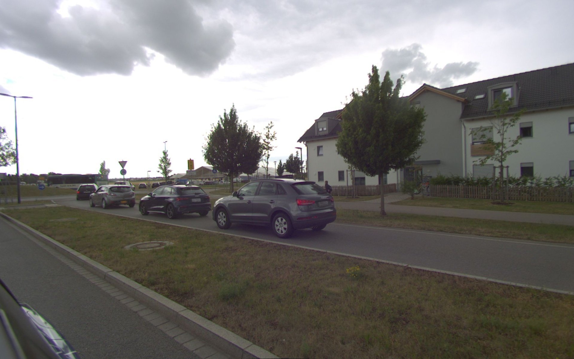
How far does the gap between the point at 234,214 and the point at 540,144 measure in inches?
923

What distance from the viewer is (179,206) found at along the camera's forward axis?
11845 mm

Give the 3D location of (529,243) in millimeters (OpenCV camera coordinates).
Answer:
(5493, 1403, 6649)

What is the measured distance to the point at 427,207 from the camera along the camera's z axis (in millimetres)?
17102

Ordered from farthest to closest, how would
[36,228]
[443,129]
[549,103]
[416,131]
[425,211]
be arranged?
[443,129] > [549,103] > [425,211] > [416,131] > [36,228]

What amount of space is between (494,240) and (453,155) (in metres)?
20.3

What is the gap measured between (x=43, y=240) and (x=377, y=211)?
1448 cm

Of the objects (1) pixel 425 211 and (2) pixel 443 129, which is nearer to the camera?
(1) pixel 425 211

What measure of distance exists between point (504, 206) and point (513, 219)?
13.4ft

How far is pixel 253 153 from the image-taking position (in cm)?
2132

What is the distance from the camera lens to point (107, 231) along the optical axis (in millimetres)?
8799

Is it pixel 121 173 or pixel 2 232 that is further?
pixel 121 173

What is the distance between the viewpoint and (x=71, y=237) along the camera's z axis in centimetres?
773

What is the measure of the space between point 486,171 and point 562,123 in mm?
5359

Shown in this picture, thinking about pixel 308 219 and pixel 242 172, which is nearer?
pixel 308 219

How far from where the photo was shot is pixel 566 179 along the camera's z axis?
57.7 ft

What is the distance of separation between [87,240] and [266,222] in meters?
4.65

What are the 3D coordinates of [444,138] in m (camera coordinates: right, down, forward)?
(13.76, -3.27, 25.43)

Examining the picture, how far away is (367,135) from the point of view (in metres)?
13.6

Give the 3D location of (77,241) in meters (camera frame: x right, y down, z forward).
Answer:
(-4.99, 1.48, 7.24)

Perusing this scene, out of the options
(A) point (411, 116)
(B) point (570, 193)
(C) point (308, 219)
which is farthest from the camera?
(B) point (570, 193)

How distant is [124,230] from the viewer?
8.91 metres

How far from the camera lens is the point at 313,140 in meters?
33.7
